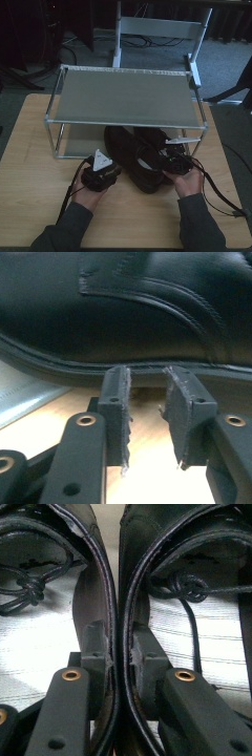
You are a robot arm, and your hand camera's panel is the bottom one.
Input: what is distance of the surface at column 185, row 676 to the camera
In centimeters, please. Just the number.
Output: 7.8
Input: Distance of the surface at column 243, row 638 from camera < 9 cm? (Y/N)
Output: N
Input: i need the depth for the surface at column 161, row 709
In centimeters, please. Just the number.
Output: 8.1
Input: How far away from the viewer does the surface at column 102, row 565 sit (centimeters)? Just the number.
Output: 10.8
